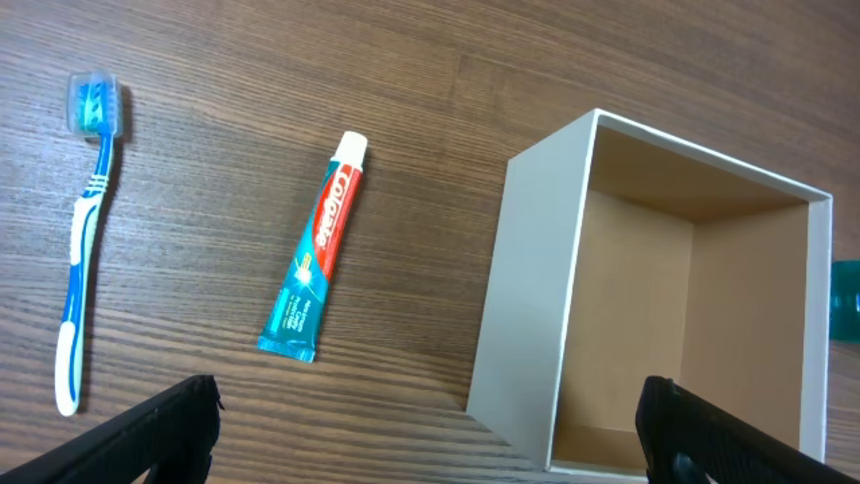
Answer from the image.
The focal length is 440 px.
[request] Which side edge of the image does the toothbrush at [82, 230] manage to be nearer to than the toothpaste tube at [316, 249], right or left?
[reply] left
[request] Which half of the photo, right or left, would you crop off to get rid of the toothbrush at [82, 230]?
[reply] left
